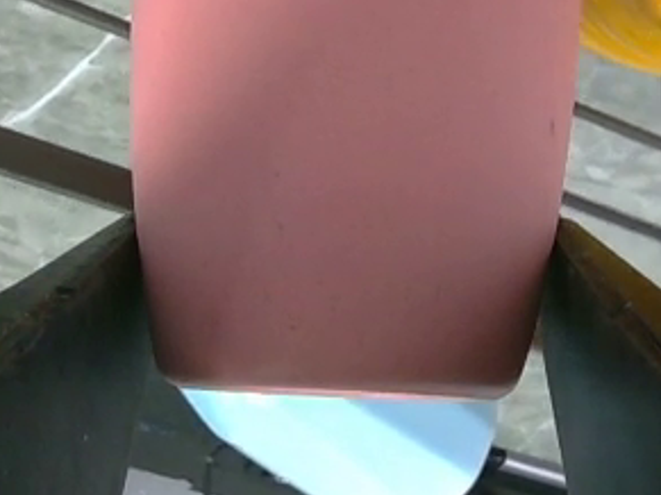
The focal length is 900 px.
Looking at this photo, is the spot at <546, 441> farther from the camera than the spot at <121, 73>? Answer in JSON.
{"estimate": true}
Give the depth of the spot at <262, 271> relative to the camera. Use cm. Answer in JSON.
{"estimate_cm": 11.7}
what depth is the spot at <407, 10> at
Use cm. Answer in JSON.
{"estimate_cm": 10.8}
Can you tell me whether the spot at <473, 235> or the spot at <3, 189> is closer to the camera? Answer in JSON.
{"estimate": "spot at <473, 235>"}
Depth to the spot at <441, 71>, please. Use cm. Answer in JSON.
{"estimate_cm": 11.0}
How far is the spot at <441, 71> away from the spot at <121, 73>? Use cm. Answer in JSON.
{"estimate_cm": 20.7}
What distance is there between the spot at <407, 10> and the spot at <546, 441>? Use cm. Answer in JSON.
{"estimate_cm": 39.1}
